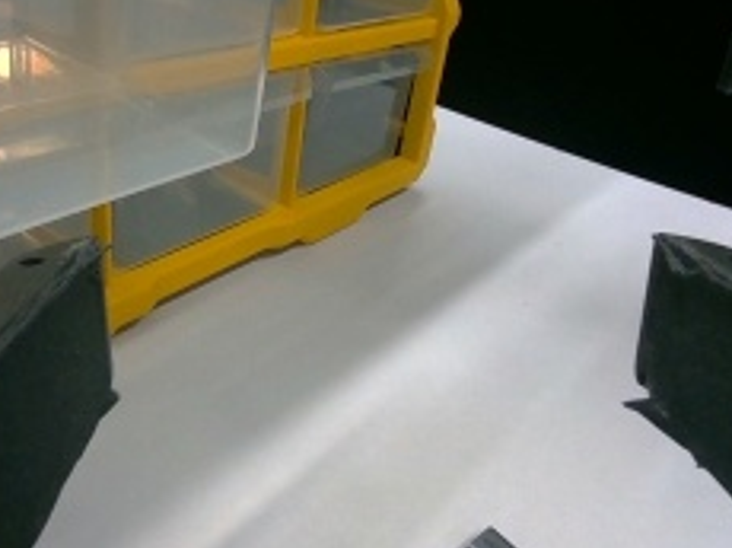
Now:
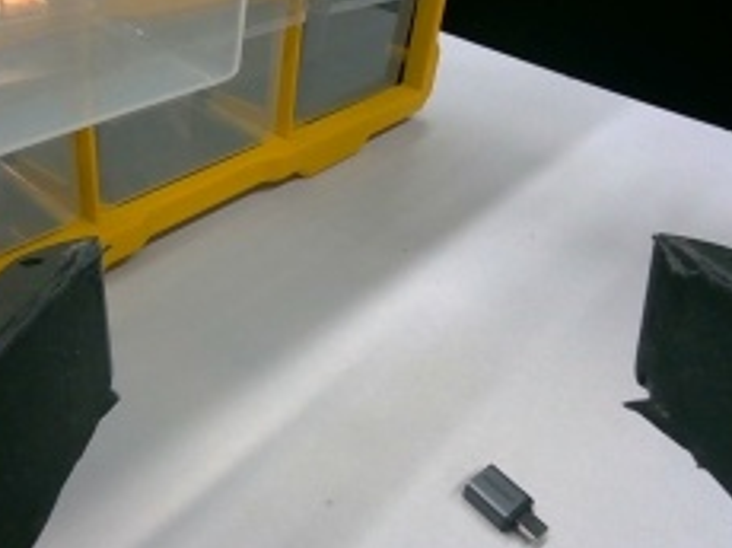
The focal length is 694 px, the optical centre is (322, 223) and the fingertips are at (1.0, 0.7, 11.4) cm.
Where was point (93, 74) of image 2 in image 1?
[115, 148]
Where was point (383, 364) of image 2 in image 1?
[384, 427]
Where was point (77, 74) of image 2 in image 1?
[101, 148]
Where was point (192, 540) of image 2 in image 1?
out of view
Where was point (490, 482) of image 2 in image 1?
[490, 545]
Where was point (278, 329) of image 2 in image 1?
[283, 392]
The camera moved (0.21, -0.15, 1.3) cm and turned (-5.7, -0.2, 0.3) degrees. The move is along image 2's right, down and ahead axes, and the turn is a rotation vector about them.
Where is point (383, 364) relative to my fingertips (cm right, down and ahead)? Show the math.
In image 1: (384, 427)
Lens distortion: small
Corrected for the turn = (384, 427) rotated by (5.7, 0.2, -0.3) degrees = (386, 354)
Disparity in y = 354 − 364 = -10 px
Pixels from centre = 354 − 223 = 131 px
Depth = (focal length × move down − pixels from centre × move ahead) / disparity = (694 × (-0.15) − 131 × 1.3) / (-10) = (-104.1 − 170.3) / (-10) = -274.4 / (-10) = 27.4 cm
Right of the camera = (x − centre x) × depth / focal length = (383 − 322) × 27.4 / 694 = 2.4 cm
Down from the camera = (y − centre y) × depth / focal length = (364 − 223) × 27.4 / 694 = 5.6 cm
From the fingertips = (right, down, depth) − fingertips = (2.4, 5.6, 27.4) − (1.0, 0.7, 11.4) = (1.4, 4.9, 16.0) cm
Would the fingertips close on that exact spot? no
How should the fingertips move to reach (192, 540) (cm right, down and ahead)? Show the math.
In image 1: out of view, so can't triangulate
Depth ≈ 20.7 cm
Right of the camera = (x − centre x) × depth / focal length = (192 − 322) × 20.7 / 694 = -3.9 cm
Down from the camera = (y − centre y) × depth / focal length = (540 − 223) × 20.7 / 694 = 9.5 cm
From the fingertips = (right, down, depth) − fingertips = (-3.9, 9.5, 20.7) − (1.0, 0.7, 11.4) = (-4.9, 8.8, 9.3) cm
Would the fingertips close on that exact spot? no
